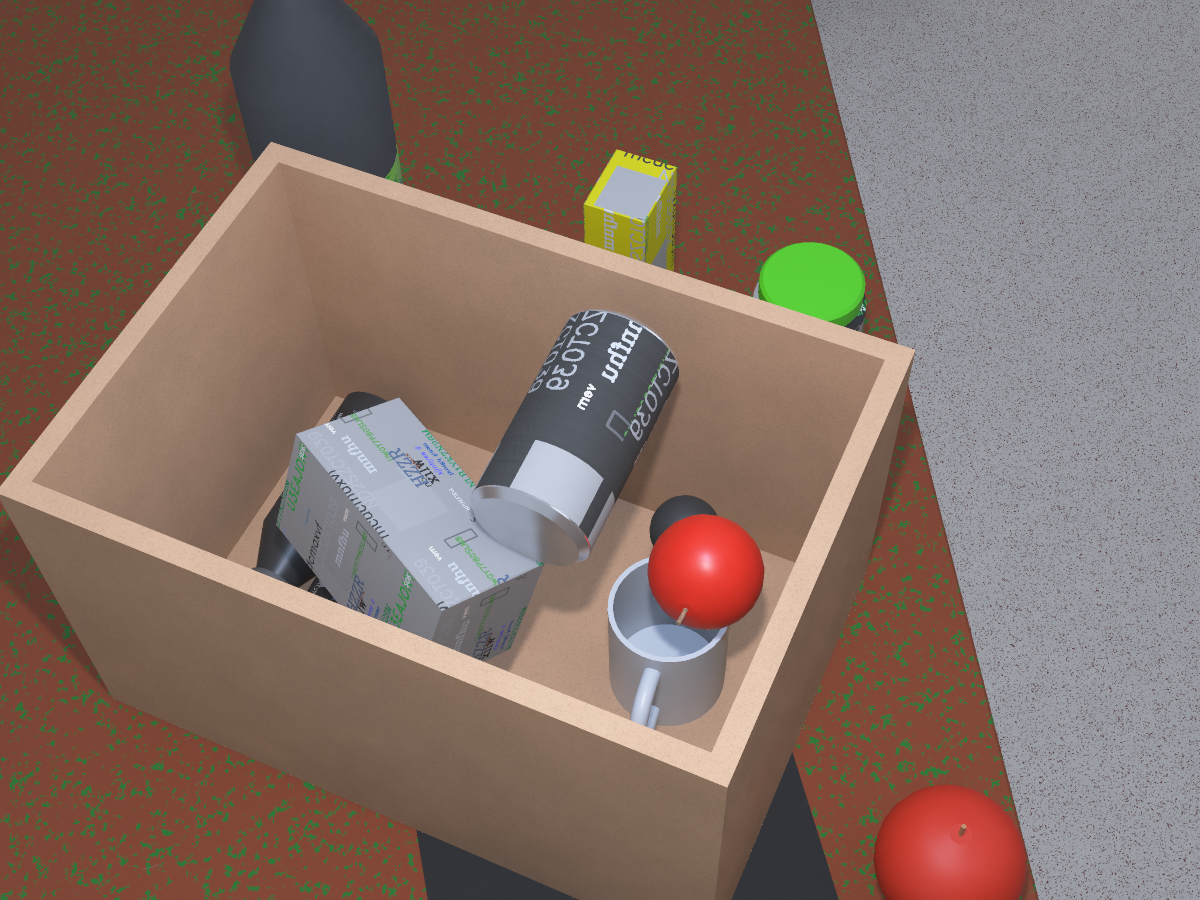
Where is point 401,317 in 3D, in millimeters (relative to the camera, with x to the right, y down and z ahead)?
(-120, -80, 993)

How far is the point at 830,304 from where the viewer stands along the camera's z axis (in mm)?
954

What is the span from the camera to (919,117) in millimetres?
2446

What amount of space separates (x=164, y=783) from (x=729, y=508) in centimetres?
36.9

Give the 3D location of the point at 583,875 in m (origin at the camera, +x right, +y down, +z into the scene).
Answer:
(-0.009, 0.224, 0.868)

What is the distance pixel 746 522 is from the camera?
1008 millimetres

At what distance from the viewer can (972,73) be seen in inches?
98.36

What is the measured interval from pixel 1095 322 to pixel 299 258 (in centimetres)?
149.3

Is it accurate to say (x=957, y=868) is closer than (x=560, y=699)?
No

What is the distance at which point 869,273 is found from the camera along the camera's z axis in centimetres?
116.1

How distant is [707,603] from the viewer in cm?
84.7

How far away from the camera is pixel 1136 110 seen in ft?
8.026

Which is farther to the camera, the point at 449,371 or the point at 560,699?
the point at 449,371

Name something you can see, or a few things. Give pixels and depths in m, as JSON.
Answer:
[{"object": "box", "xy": [402, 532], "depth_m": 0.836}]

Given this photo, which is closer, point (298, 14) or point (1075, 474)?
point (298, 14)

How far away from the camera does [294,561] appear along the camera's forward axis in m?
0.981

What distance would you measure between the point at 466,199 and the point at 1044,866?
1.031 meters

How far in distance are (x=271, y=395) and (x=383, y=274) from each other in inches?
4.40
